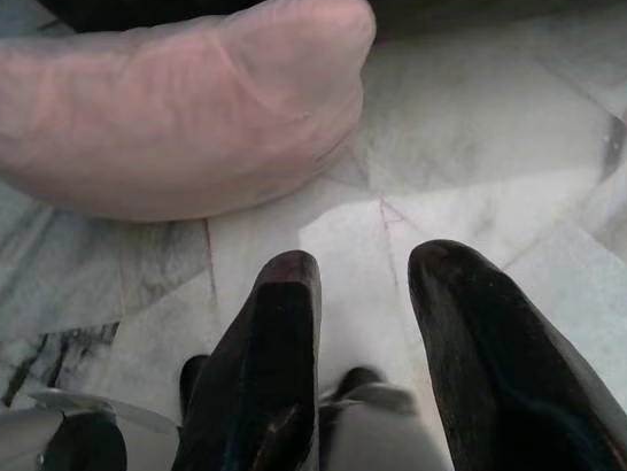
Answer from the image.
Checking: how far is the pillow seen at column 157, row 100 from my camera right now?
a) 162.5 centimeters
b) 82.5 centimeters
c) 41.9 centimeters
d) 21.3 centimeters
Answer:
c
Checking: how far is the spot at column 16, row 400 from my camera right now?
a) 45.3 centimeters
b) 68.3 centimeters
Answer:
b
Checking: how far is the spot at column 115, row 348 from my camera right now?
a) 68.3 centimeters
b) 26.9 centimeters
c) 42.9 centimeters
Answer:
a
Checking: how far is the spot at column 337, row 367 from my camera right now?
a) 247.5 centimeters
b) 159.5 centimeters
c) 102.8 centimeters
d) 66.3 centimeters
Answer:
d
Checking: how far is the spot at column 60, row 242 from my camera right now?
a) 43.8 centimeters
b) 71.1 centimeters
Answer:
b
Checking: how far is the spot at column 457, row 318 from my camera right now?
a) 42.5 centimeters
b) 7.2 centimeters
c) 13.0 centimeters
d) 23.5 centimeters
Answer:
b
